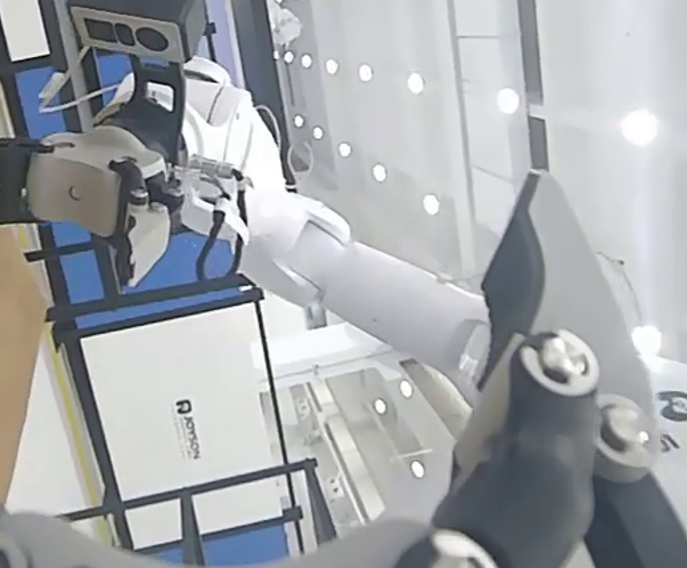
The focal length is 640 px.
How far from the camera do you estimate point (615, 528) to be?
8.7cm

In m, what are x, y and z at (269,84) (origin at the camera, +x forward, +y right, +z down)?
(1.033, -0.119, -0.330)

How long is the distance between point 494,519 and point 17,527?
0.05m

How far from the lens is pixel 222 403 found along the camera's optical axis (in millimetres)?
3601

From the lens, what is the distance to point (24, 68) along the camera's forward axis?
8.963 feet

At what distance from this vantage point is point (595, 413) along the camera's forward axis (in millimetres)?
86

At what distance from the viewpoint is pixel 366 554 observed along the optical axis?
6.9cm

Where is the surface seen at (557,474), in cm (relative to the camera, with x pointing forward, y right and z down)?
(7.7, 2.2, 1.9)

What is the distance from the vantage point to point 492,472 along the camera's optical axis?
3.08 inches

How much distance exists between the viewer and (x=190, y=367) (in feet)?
11.34

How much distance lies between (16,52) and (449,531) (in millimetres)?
3313

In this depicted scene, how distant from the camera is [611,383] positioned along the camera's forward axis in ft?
0.31

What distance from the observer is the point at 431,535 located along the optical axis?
7.0cm

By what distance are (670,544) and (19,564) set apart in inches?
2.79

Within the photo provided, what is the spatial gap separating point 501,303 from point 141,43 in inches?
10.18

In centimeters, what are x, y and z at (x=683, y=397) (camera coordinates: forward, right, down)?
(46.4, 21.2, 6.8)
